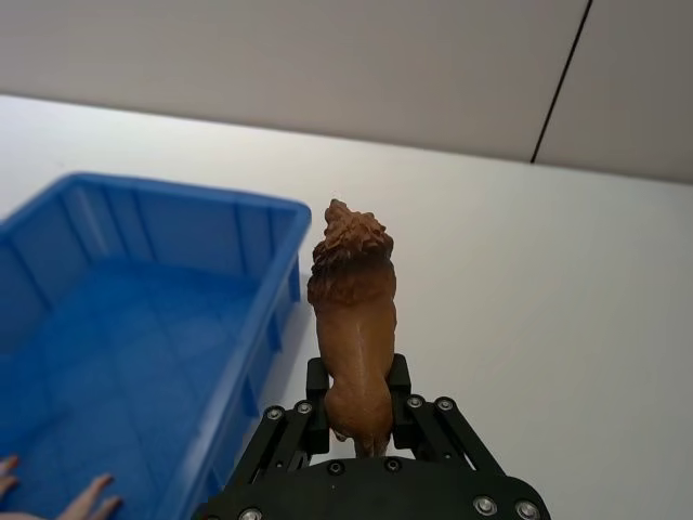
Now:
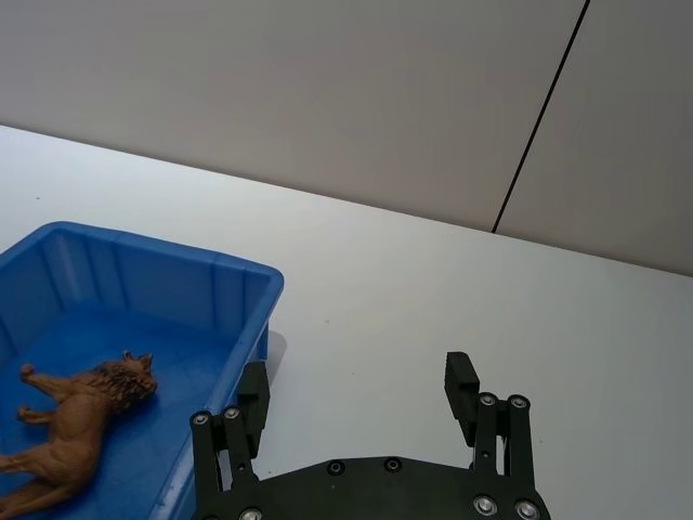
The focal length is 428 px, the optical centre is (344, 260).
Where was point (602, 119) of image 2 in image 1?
[656, 18]
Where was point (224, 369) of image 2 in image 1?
[254, 304]
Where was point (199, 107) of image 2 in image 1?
[210, 55]
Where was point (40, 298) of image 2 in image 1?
[67, 252]
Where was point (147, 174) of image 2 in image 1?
[165, 131]
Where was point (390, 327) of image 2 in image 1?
[426, 264]
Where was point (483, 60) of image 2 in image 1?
out of view
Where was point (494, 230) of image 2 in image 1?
[533, 160]
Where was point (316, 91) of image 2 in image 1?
[331, 23]
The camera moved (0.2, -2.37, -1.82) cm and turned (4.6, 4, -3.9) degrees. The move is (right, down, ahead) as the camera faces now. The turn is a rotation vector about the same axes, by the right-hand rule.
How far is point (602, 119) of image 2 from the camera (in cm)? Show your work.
Same point in image 1: (656, 18)
Lens distortion: small
Corrected for the turn = (656, 18) rotated by (-4.6, -4, 3.9) degrees = (615, 90)
Disparity in y = 90 − 119 = -29 px
Pixels from centre = 90 − 260 = -170 px
Depth = (focal length × move down − pixels from centre × move ahead) ÷ disparity = (428 × (-2.37) − (-170) × (-1.82)) ÷ (-29) = (-1014.36 − 309.4) ÷ (-29) = -1323.76 ÷ (-29) = 45.6 cm
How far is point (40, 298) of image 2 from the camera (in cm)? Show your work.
Same point in image 1: (67, 252)
Lens distortion: small
Corrected for the turn = (67, 252) rotated by (-4.6, -4, 3.9) degrees = (23, 266)
Disparity in y = 266 − 298 = -32 px
Pixels from centre = 266 − 260 = 6 px
Depth = (focal length × move down − pixels from centre × move ahead) ÷ disparity = (428 × (-2.37) − 6 × (-1.82)) ÷ (-32) = (-1014.36 − (-10.92)) ÷ (-32) = -1003.44 ÷ (-32) = 31.4 cm
